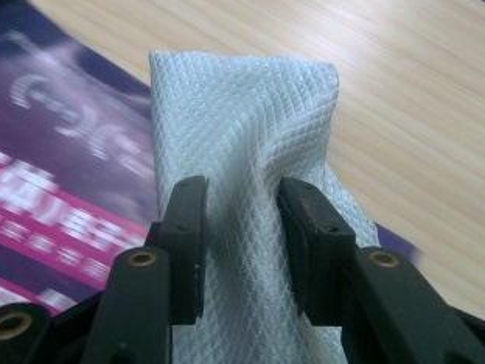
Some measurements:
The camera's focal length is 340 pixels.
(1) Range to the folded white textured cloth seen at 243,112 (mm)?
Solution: 98
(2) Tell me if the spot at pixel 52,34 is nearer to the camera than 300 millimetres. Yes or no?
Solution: yes
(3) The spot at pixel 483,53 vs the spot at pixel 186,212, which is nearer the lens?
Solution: spot at pixel 186,212
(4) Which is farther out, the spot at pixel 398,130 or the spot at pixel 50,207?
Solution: spot at pixel 398,130
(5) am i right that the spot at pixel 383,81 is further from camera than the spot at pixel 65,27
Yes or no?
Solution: yes
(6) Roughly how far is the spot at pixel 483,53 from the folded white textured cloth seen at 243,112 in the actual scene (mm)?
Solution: 170
